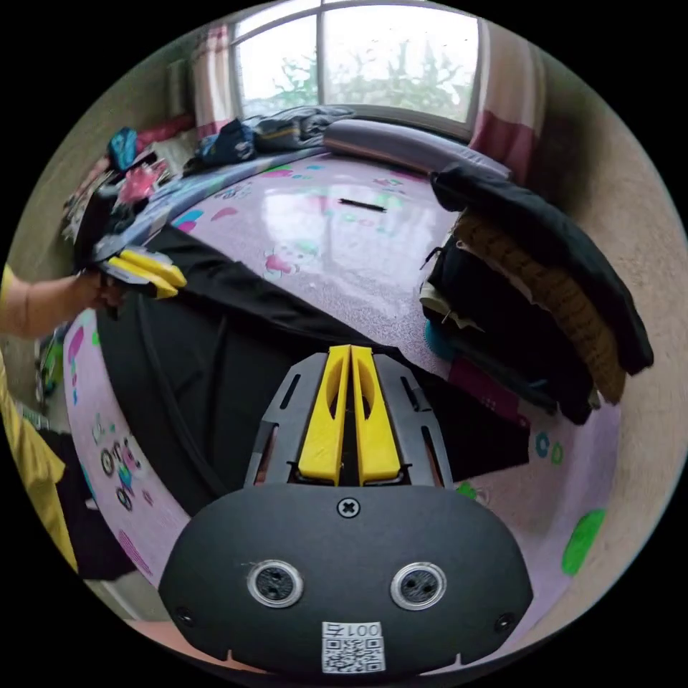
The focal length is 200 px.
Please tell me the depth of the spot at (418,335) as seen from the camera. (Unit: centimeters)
30.3 cm.
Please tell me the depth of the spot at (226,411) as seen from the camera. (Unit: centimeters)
24.4 cm.
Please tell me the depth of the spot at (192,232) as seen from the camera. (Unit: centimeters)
44.5 cm.
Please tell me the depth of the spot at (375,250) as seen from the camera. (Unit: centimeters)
39.7 cm.
